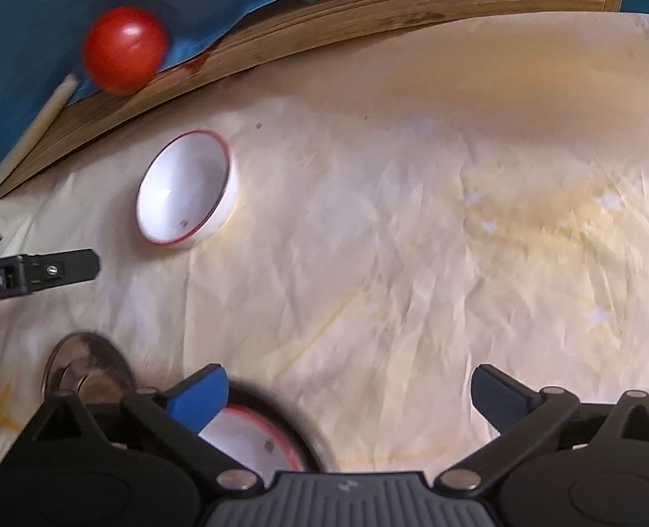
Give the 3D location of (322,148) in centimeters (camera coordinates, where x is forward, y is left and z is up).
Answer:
(25.6, 0.2, 8.0)

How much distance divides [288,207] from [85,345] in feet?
0.665

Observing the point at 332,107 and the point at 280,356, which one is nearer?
the point at 280,356

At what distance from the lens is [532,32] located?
0.161 meters

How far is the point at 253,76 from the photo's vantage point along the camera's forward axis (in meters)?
0.276

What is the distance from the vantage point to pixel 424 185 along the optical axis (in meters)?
0.222

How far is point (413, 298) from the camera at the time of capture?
0.207m

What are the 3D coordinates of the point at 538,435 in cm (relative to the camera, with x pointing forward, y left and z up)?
(6.3, -4.4, -3.5)

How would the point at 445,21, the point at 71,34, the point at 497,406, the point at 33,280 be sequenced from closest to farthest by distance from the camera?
the point at 497,406 → the point at 33,280 → the point at 445,21 → the point at 71,34

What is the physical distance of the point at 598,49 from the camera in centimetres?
14.2

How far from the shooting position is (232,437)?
223mm

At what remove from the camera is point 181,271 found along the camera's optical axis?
0.274m

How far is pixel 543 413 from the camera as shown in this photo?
0.237 ft

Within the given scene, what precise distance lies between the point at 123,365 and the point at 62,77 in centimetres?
30.0

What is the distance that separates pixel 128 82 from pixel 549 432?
1.030 ft

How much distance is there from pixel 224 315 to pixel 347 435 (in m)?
0.113

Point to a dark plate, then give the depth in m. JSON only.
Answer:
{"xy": [308, 438], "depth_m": 0.162}

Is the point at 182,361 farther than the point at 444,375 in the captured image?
Yes
